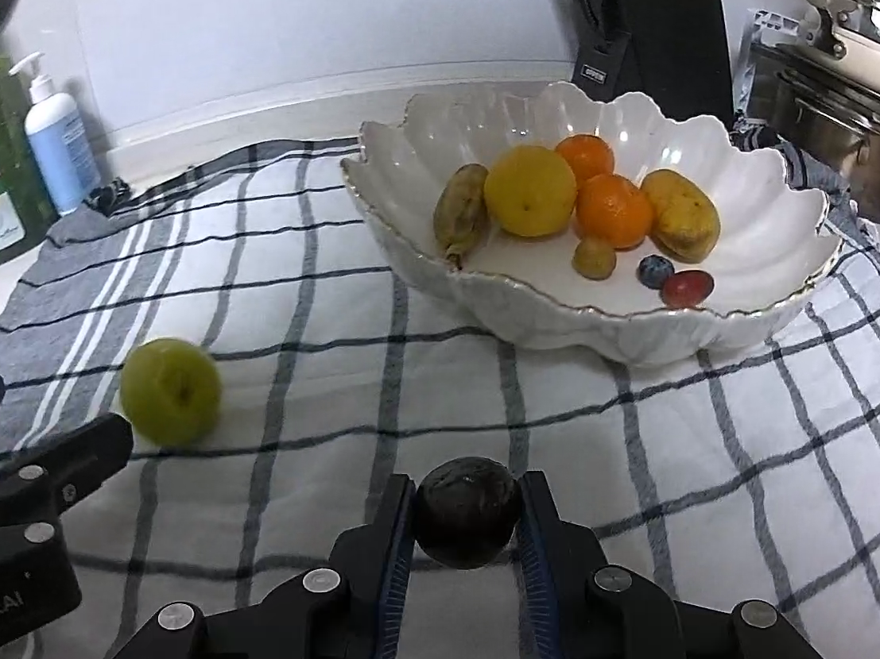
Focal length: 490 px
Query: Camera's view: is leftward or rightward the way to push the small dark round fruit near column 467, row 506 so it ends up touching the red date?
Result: rightward
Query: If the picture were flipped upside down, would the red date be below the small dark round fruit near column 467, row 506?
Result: yes
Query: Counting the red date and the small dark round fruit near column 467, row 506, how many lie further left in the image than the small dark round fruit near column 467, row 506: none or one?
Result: none
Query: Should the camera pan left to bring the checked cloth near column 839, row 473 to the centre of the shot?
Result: no
